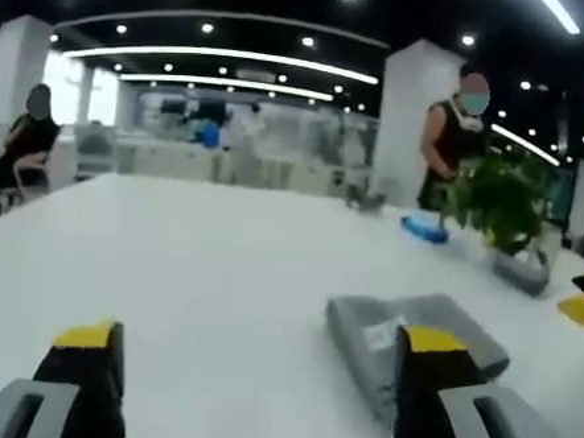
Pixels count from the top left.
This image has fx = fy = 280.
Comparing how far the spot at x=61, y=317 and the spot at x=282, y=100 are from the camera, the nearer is the spot at x=61, y=317.
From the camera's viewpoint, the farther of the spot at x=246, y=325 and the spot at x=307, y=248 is the spot at x=307, y=248.
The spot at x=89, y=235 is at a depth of 16.7 inches.
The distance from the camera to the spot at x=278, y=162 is 106.4 inches.
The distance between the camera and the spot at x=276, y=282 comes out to 16.4 inches.
